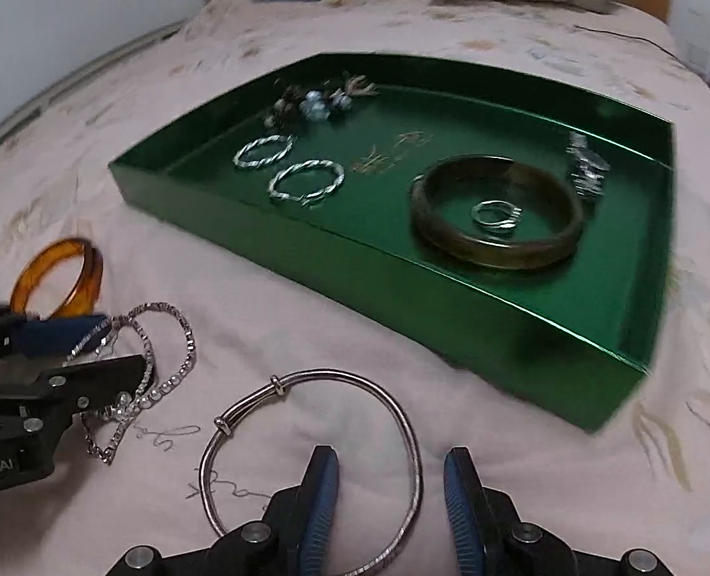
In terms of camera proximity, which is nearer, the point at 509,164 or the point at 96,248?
the point at 509,164

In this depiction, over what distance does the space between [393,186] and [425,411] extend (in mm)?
120

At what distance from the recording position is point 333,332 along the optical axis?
0.132m

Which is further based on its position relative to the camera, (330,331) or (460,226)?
(460,226)

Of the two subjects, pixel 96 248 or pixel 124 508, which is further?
pixel 96 248

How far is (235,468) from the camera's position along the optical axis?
0.103 metres

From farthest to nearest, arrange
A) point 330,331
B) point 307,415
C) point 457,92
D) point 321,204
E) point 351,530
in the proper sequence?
point 457,92 → point 321,204 → point 330,331 → point 307,415 → point 351,530

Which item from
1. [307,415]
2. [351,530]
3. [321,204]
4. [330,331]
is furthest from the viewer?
[321,204]

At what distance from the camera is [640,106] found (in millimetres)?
295

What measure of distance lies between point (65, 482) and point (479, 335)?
153 millimetres

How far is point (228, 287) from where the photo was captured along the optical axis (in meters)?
0.156

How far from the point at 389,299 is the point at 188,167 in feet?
0.667

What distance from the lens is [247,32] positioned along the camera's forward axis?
879 mm

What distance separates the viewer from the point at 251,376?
0.125 metres

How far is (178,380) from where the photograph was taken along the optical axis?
0.418 feet

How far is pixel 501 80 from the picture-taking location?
0.247 m

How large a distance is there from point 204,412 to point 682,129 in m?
0.434

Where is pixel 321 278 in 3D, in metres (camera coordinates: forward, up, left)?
(0.138, 0.004, 0.012)

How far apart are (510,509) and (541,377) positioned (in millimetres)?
39

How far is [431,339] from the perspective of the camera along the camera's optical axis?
0.392 ft

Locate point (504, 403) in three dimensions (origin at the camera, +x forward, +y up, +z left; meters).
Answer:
(0.106, -0.033, -0.044)

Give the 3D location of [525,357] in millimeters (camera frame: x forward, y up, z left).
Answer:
(96, -17, -45)

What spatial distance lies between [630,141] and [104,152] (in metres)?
0.459
